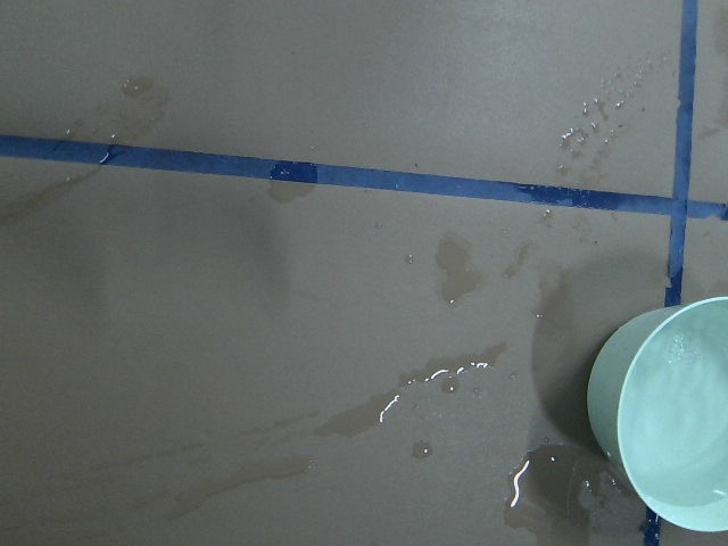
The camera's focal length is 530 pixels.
The z-distance from the camera to point (636,189) is 29.9 centimetres.
Along the camera's viewing axis, point (490,498) is 29.0 centimetres out.
Point (141,303) lies at roughly 25.5 centimetres from the camera.
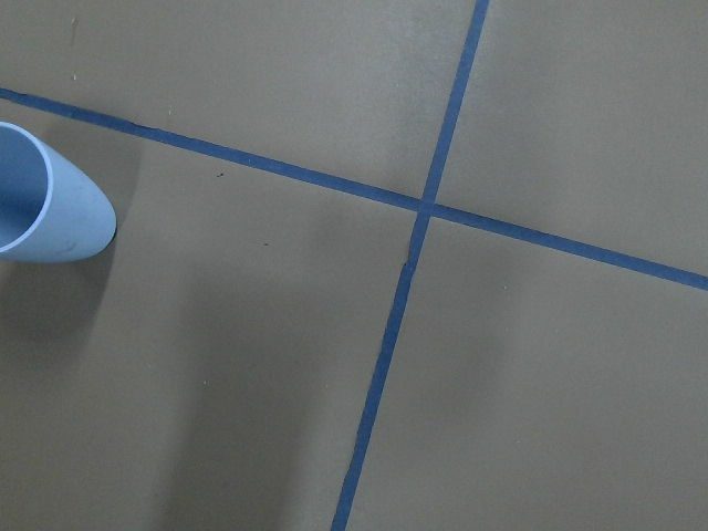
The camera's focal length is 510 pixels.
The z-distance from the camera to point (422,148) is 39.8 centimetres.
Along the camera's viewing axis, point (220,174) is 39.7 centimetres out.
Point (55,454) lies at roughly 37.5 centimetres from the camera.
